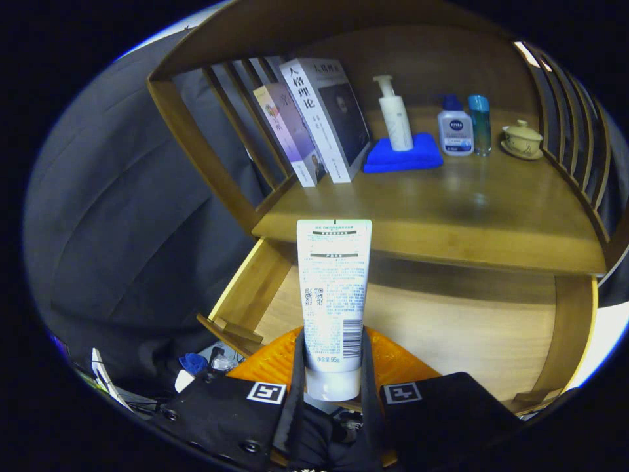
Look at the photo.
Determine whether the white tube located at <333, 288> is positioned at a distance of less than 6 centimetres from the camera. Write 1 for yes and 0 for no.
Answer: 0
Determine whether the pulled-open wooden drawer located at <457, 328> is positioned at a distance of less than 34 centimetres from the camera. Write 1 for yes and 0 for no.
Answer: 1
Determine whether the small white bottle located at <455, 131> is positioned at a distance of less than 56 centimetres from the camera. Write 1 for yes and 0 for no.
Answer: 1
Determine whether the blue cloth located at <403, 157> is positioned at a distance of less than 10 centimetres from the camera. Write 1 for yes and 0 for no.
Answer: 0
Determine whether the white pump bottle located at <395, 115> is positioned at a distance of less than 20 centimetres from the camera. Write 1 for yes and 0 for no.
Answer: 0
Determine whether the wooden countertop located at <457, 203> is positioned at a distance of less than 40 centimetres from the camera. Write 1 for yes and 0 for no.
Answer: 1
